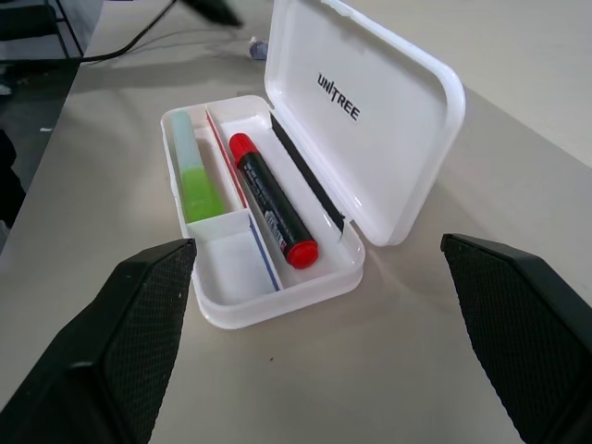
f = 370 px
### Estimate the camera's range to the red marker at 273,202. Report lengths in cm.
19.1

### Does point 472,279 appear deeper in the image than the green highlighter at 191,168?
no

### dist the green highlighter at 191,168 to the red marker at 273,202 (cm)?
5.3

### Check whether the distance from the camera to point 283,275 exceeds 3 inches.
yes

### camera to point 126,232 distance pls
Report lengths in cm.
19.7

